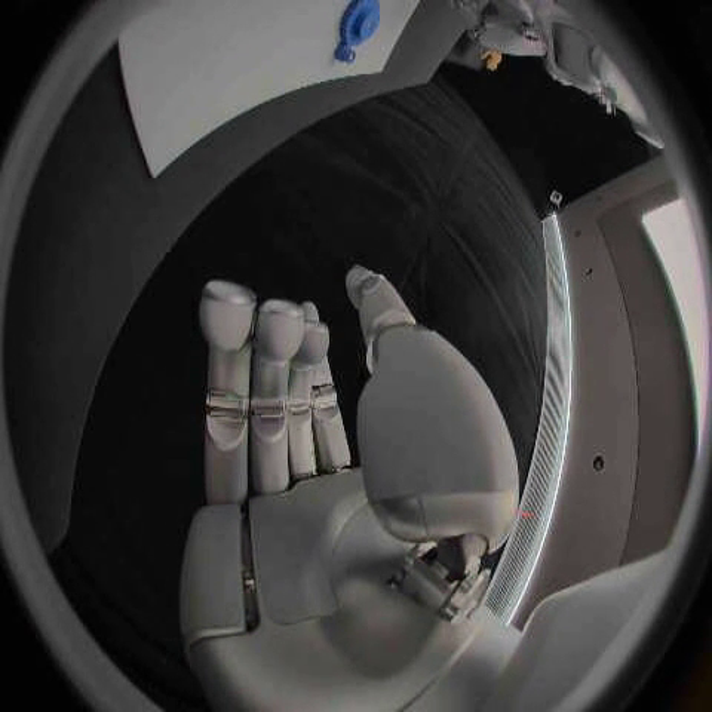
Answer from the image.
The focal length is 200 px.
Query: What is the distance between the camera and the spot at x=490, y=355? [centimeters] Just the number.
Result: 93.6
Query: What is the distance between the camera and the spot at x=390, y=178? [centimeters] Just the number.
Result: 77.6
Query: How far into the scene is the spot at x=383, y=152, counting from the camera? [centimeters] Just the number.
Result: 77.6
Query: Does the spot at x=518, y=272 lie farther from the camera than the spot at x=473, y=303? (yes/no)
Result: yes
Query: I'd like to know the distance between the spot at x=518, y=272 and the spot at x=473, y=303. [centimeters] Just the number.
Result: 72.1
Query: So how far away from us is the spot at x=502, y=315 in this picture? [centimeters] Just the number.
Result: 100.0
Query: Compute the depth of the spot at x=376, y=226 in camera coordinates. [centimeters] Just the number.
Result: 73.0
